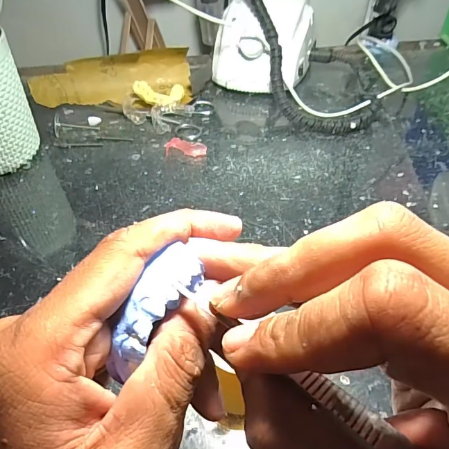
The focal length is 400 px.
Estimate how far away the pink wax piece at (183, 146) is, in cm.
40.2
